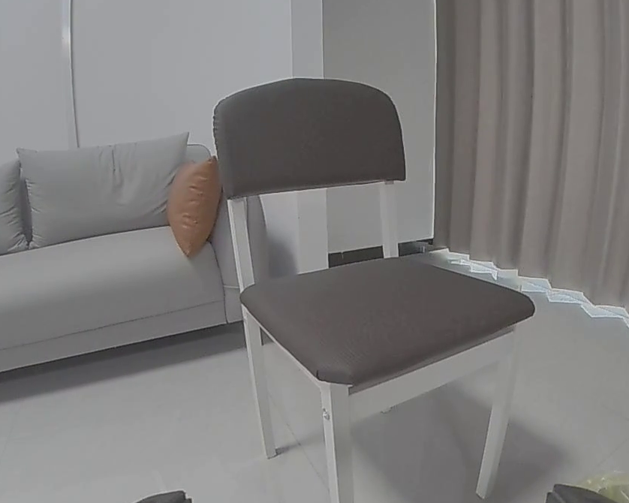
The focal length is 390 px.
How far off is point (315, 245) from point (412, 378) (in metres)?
1.00

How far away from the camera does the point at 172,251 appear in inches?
47.00

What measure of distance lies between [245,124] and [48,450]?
0.97m

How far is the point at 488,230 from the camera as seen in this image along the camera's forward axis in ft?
6.85

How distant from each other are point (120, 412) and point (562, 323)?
5.428 feet

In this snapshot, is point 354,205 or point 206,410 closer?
point 206,410

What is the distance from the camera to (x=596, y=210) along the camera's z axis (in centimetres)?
149.7

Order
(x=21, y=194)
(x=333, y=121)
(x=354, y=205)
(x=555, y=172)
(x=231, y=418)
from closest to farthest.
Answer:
(x=333, y=121), (x=231, y=418), (x=21, y=194), (x=555, y=172), (x=354, y=205)

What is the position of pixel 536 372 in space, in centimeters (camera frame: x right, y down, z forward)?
(70.4, 37.4, 107.1)

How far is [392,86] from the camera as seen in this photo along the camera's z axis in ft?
7.32

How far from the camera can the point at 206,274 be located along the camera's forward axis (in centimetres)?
122.4

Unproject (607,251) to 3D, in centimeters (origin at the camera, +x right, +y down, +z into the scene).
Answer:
(126.4, -3.6, 141.3)

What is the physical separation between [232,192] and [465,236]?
1918 mm

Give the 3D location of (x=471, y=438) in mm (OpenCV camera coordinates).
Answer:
(379, 451, 823)

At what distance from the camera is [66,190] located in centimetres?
142.8

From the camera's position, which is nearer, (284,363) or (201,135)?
(284,363)

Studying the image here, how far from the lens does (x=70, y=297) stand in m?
1.08

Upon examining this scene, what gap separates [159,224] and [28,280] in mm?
611

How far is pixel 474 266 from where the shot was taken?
2.17 m

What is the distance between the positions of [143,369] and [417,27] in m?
2.37

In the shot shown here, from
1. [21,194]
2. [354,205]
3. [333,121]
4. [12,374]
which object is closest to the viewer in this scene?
[333,121]

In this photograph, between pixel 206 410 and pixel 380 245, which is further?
pixel 380 245

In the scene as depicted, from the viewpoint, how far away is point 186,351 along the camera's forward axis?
4.534 feet
